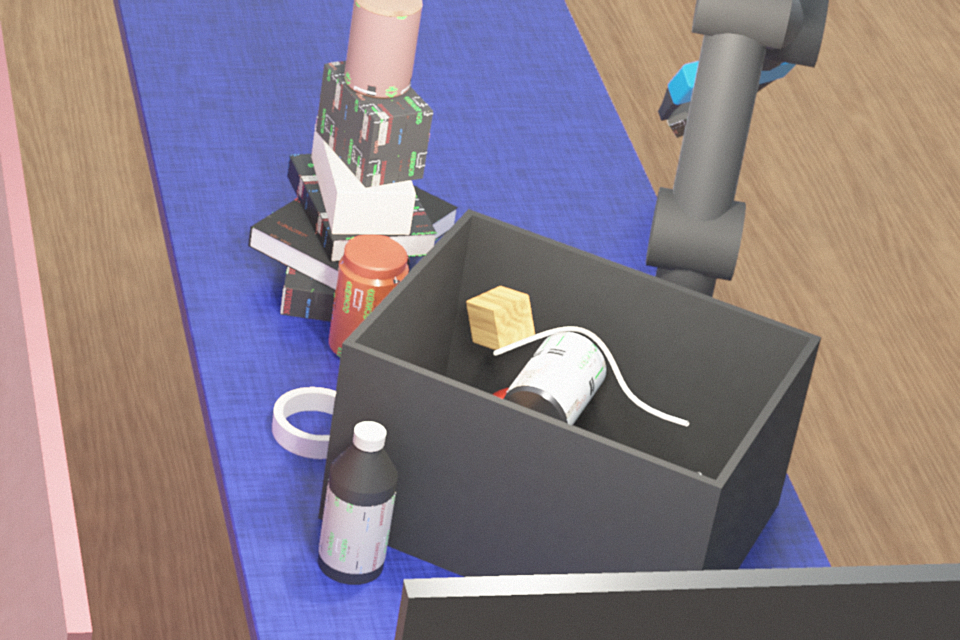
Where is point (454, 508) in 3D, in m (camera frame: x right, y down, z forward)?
(-0.025, 0.187, 2.820)

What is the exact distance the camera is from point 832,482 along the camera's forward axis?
4.543 m

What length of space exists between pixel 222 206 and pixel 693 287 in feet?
1.962

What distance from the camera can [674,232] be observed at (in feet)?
10.070

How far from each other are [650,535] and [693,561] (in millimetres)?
48

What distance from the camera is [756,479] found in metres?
2.840

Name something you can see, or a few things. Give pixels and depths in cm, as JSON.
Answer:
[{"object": "can", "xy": [382, 47], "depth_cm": 309.4}]

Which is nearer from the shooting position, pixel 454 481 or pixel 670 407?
pixel 454 481

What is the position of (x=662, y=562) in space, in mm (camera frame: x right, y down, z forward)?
(176, 234, 2744)

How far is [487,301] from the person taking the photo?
9.672ft

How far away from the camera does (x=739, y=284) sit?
4984 millimetres

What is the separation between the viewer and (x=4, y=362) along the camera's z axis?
287.1 cm

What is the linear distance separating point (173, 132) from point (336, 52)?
312 mm

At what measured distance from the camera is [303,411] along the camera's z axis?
3.048m

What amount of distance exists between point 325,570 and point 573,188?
0.834 meters

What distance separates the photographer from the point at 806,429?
15.265 feet

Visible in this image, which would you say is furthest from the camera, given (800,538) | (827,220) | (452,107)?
(827,220)

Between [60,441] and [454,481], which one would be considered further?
[454,481]
